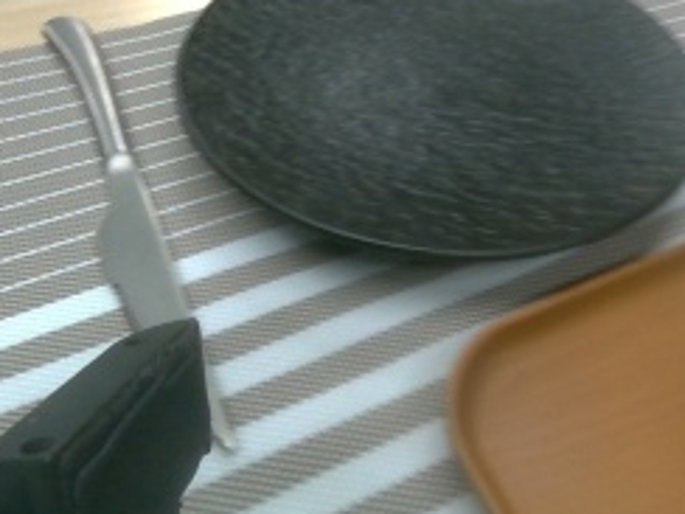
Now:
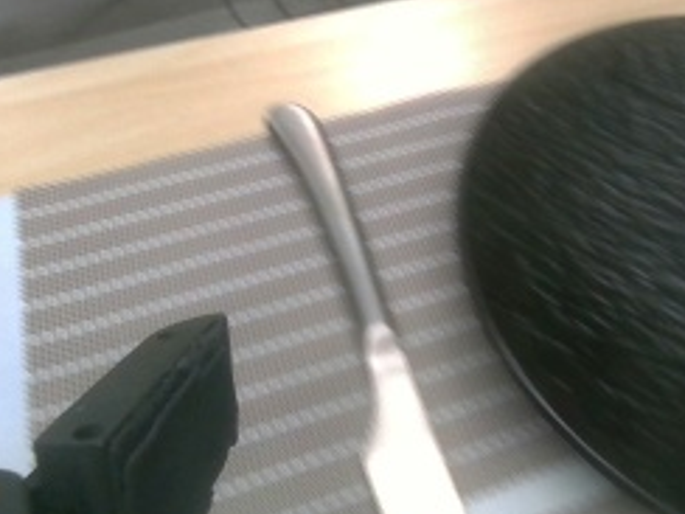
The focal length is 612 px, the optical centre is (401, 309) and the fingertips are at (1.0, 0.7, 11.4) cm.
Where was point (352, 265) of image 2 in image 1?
[104, 120]
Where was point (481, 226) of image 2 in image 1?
[200, 74]
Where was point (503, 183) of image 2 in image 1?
[221, 48]
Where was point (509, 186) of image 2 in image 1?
[226, 50]
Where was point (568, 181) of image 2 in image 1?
[280, 50]
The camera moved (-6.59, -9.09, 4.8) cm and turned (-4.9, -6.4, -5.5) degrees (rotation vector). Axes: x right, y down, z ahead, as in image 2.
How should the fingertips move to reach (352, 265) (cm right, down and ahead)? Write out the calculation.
In image 1: (104, 120)
Lens distortion: small
Without the rotation = (104, 120) rotated by (4.9, 6.4, 5.5) degrees = (198, 47)
Disparity in y = 47 - 265 = -218 px
Pixels from centre = 47 - 309 = -262 px
Depth = (focal length · move down - pixels from centre · move ahead) / disparity = (612 · (-9.09) - (-262) · 4.8) / (-218) = (-5563.08 - (-1257.6)) / (-218) = -4305.48 / (-218) = 19.7 cm
Right of the camera = (x - centre x) · depth / focal length = (352 - 401) · 19.7 / 612 = -1.6 cm
Down from the camera = (y - centre y) · depth / focal length = (265 - 309) · 19.7 / 612 = -1.4 cm
From the fingertips = (right, down, depth) - fingertips = (-1.6, -1.4, 19.7) - (1.0, 0.7, 11.4) = (-2.6, -2.1, 8.3) cm
Is that point where the fingertips would close? no
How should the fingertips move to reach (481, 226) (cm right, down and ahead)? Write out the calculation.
In image 1: (200, 74)
Lens distortion: small
Without the rotation = (200, 74) rotated by (4.9, 6.4, 5.5) degrees = (293, 4)
Disparity in y = 4 - 226 = -222 px
Pixels from centre = 4 - 309 = -305 px
Depth = (focal length · move down - pixels from centre · move ahead) / disparity = (612 · (-9.09) - (-305) · 4.8) / (-222) = (-5563.08 - (-1464)) / (-222) = -4099.08 / (-222) = 18.5 cm
Right of the camera = (x - centre x) · depth / focal length = (481 - 401) · 18.5 / 612 = 2.4 cm
Down from the camera = (y - centre y) · depth / focal length = (226 - 309) · 18.5 / 612 = -2.5 cm
From the fingertips = (right, down, depth) - fingertips = (2.4, -2.5, 18.5) - (1.0, 0.7, 11.4) = (1.4, -3.2, 7.1) cm
Is that point where the fingertips would close? no
